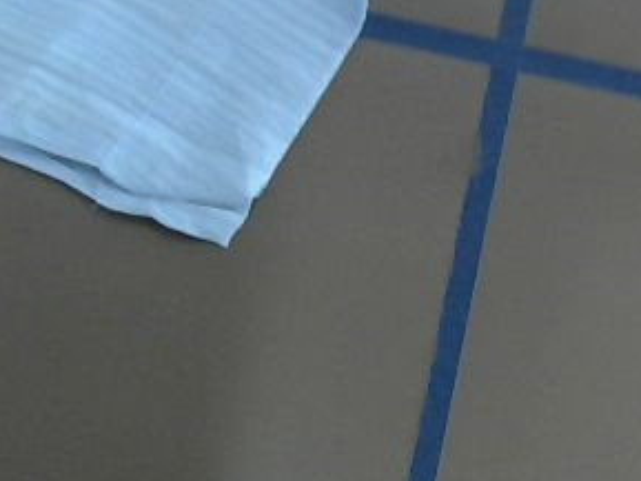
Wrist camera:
Give me the direct distance from pixel 506,87 to pixel 582,7. Give it in millimetres. Answer in a sentence.
As the crow flies, pixel 506,87 to pixel 582,7 is 41 mm.
the depth at pixel 571,229 in millimetres? Answer in a sentence.
The estimated depth of pixel 571,229 from the camera is 367 mm.
What distance separates pixel 369,315 from the camera in millimetres? Answer in a sentence.
Measured from the camera, pixel 369,315 is 366 mm away.
What depth does the camera see pixel 506,87 at in millimetres? Answer in a sentence.
From the lens, pixel 506,87 is about 370 mm away.
Can you measure pixel 322,397 to pixel 573,315 in millimetres? Answer in a sentence.
The distance separating pixel 322,397 and pixel 573,315 is roughly 95 mm.
Find the real distance, not the image one, between pixel 571,229 and pixel 324,326. Give it in millimetres. Answer in a sentence.
Going straight from pixel 571,229 to pixel 324,326 covers 96 mm.
What's the distance to pixel 582,7 from the camera position in millimetres? Answer in a sentence.
Looking through the camera, pixel 582,7 is about 371 mm away.
Where along the depth axis is pixel 324,326, counting from the camera in millimetres? Answer in a sentence.
The camera is separated from pixel 324,326 by 366 mm.
